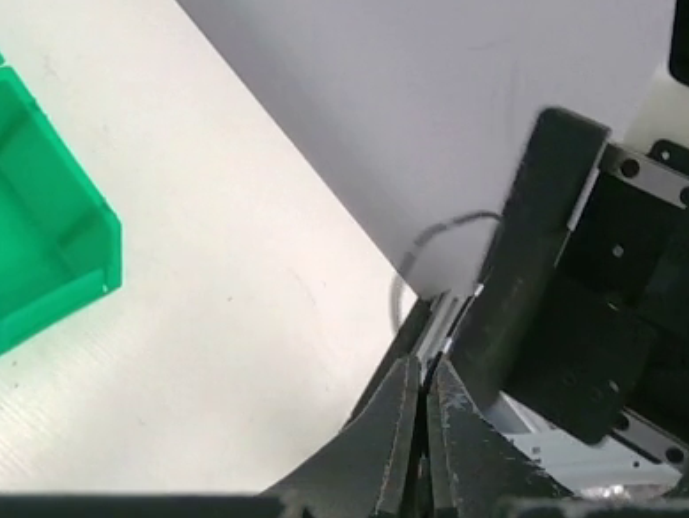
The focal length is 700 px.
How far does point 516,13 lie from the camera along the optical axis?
69.7 centimetres

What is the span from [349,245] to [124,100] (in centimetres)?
29.5

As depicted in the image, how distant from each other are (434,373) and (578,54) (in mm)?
646

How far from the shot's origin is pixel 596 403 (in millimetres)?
217

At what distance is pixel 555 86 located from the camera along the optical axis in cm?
72.1

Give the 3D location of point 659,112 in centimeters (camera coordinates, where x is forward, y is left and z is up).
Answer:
(20.7, -9.8, 4.6)

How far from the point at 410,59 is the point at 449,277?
0.984ft

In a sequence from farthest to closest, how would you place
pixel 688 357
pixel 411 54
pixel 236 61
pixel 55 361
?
pixel 236 61 → pixel 411 54 → pixel 55 361 → pixel 688 357

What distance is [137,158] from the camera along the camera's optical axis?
2.285ft

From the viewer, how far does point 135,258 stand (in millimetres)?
655

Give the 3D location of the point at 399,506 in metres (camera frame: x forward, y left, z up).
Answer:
(0.074, -0.006, -0.027)

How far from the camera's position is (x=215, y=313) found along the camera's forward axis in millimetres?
689

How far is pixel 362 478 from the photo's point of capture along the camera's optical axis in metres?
0.082

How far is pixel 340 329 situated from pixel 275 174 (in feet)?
0.625

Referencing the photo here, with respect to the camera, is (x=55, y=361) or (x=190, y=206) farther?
(x=190, y=206)

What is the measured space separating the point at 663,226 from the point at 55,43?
631mm

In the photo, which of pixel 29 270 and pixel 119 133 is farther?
pixel 119 133

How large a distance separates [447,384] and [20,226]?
1.803ft

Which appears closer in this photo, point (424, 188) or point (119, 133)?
point (119, 133)

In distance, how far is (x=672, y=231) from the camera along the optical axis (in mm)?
196

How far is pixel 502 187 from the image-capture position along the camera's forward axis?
82.0 centimetres

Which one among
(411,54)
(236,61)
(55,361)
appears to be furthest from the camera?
(236,61)

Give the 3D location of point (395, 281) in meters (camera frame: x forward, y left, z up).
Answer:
(0.887, -0.067, -0.029)
